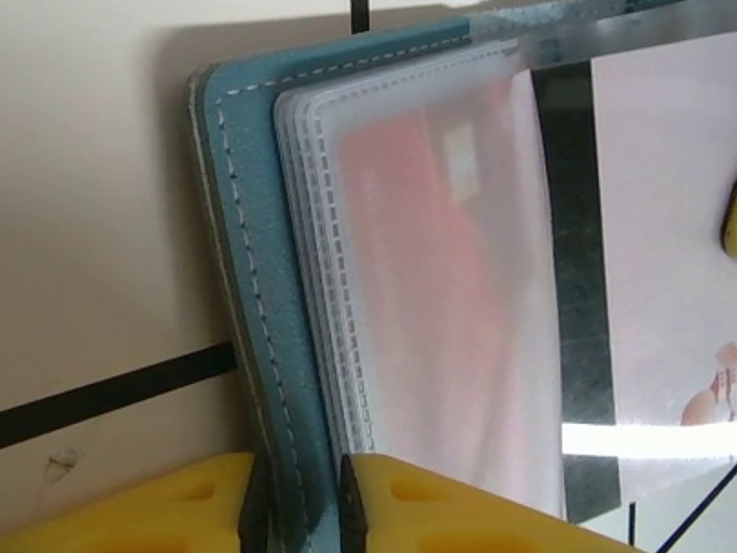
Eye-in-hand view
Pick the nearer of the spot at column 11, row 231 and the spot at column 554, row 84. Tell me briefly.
The spot at column 11, row 231, I think.
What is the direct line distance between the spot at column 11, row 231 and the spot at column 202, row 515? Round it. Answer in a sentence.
My estimate is 3 cm.
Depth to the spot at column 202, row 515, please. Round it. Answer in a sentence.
It's 7 cm away.
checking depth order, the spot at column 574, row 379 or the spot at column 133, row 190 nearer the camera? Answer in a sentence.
The spot at column 133, row 190 is closer to the camera.
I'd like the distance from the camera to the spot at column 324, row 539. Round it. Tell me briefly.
10 cm, roughly.
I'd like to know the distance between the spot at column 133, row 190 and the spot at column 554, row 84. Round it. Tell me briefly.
Best guess: 7 cm.
